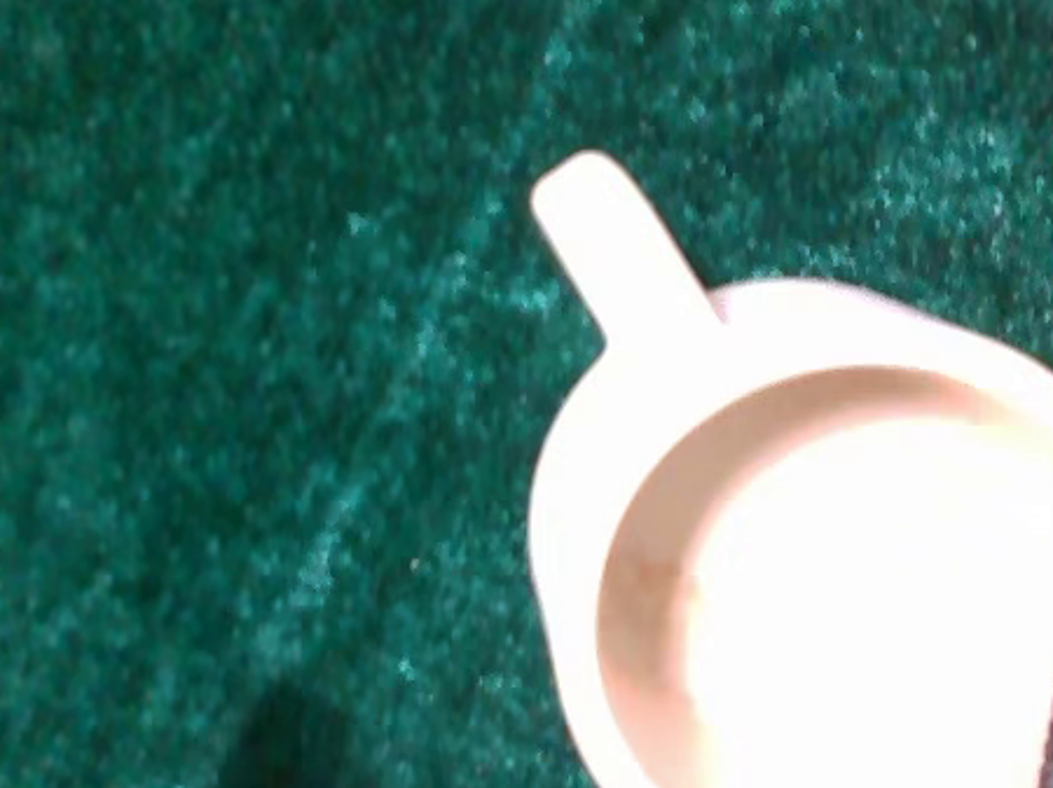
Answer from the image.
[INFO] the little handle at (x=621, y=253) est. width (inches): 0.4
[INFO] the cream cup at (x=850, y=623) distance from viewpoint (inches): 6.2
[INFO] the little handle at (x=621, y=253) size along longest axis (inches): 0.8
